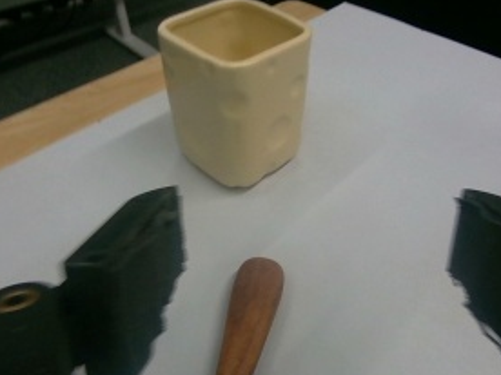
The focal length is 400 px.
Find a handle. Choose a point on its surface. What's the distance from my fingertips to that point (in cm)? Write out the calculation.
Where the fingertips would meet: pixel (315, 225), depth ≈ 11.4 cm
Handle: pixel (247, 332), depth ≈ 21.8 cm
Ahead = object depth - fingertip depth = 21.8 - 11.4 = 10.4 cm
Right of the fingertips ≈ -2.8 cm
Down from the fingertips ≈ 6.6 cm
Total distance = sqrt(ahead^2 + right^2 + down^2) = sqrt(10.4^2 + (-2.8)^2 + 6.6^2) = 12.6 cm
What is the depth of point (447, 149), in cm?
35.8
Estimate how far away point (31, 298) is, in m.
0.065
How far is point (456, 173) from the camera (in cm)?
33.8
